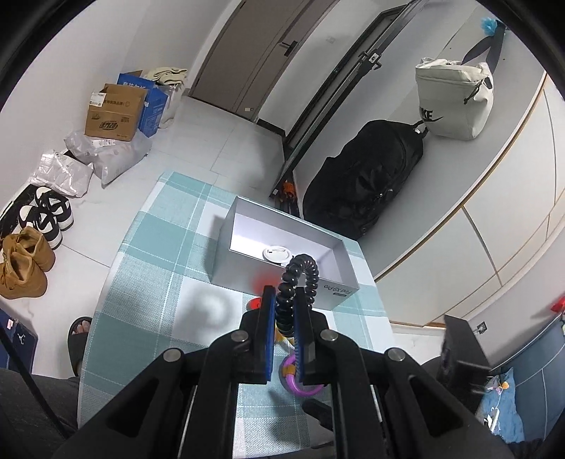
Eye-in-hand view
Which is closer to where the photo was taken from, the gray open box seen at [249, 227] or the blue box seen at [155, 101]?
gray open box

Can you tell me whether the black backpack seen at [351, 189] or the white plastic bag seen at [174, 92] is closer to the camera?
black backpack

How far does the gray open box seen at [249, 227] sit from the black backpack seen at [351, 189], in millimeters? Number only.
379

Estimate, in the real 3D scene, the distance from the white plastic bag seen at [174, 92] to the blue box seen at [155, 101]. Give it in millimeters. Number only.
237

